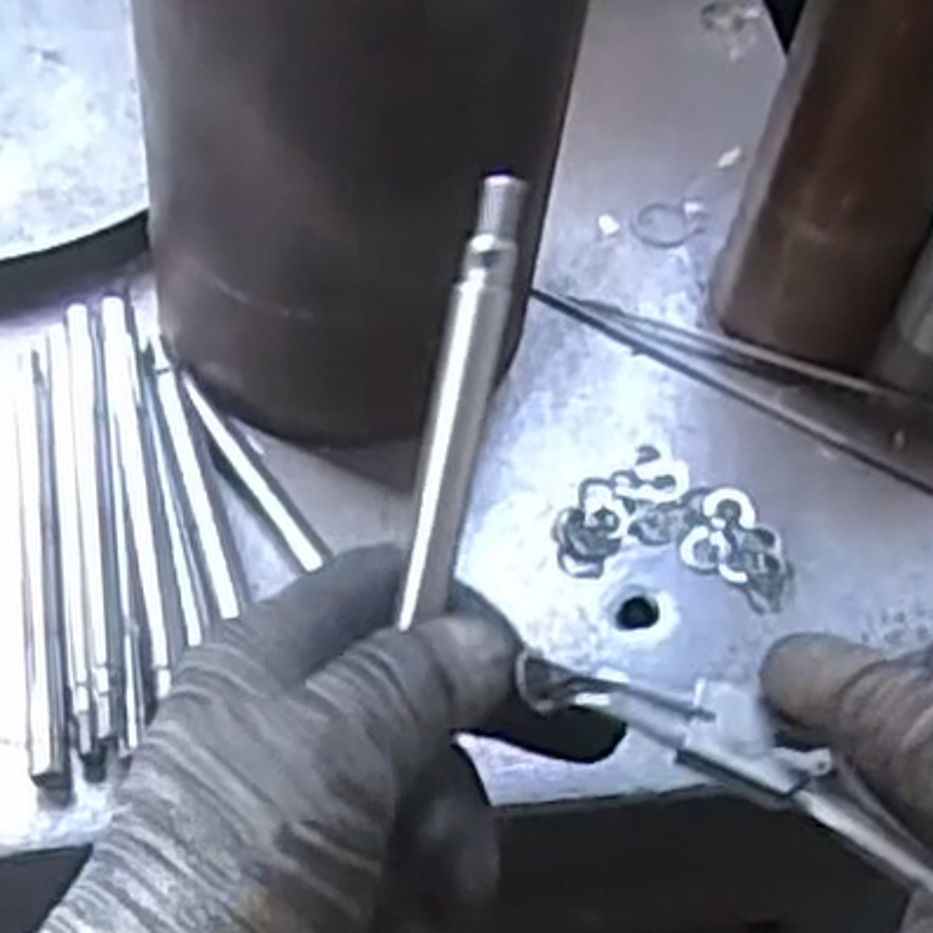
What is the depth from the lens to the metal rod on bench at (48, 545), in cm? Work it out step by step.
Opposite edges: (34, 348), (51, 794)
Physical size across the view ≈ 14.2 cm
Size in pixels = √((51 − 34)² + (794 − 348)²) = 446 px
Focal length ≈ 1550 px
Distance from the camera = focal length × physical size ÷ size in pixels = 1550 × 14.2 ÷ 446 = 49.3 cm
